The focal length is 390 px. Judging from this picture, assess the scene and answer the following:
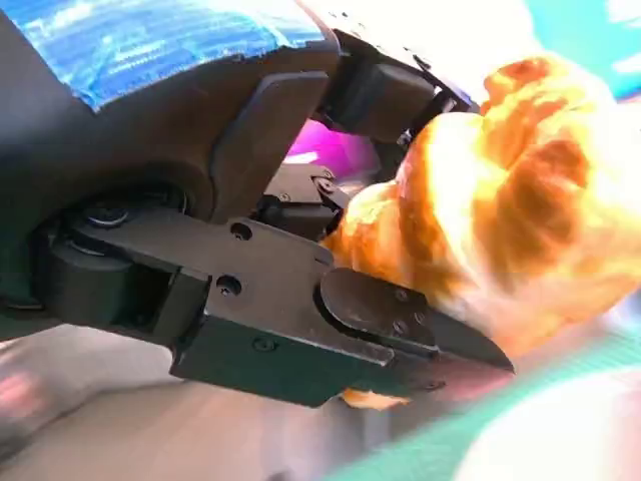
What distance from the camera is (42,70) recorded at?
0.159 feet

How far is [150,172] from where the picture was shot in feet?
0.199

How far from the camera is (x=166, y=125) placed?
5.6cm

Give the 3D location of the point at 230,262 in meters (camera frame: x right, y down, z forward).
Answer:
(-0.015, 0.003, 0.067)

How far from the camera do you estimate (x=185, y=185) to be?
2.64 inches

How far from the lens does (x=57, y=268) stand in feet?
0.184

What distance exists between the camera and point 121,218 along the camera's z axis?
5.9cm

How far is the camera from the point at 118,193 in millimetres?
61

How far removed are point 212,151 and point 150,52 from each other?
0.017 metres

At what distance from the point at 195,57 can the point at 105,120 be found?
0.015 metres

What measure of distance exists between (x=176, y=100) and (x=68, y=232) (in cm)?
2.5

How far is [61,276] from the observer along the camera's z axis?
5.7 cm

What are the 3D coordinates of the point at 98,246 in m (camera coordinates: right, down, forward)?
(-0.032, 0.000, 0.057)

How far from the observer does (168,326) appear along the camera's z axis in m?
0.068

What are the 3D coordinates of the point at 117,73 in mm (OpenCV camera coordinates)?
(-26, -22, 50)
